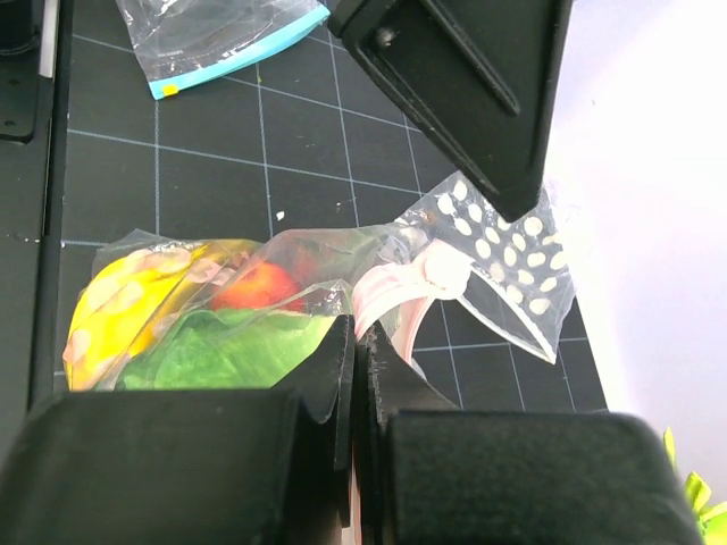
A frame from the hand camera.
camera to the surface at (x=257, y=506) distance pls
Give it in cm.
3.1

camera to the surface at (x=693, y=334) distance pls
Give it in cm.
59.6

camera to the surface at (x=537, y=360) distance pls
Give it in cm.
61.6

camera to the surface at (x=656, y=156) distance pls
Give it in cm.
64.7

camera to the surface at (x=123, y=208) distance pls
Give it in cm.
38.4

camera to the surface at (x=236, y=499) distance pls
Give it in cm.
3.0

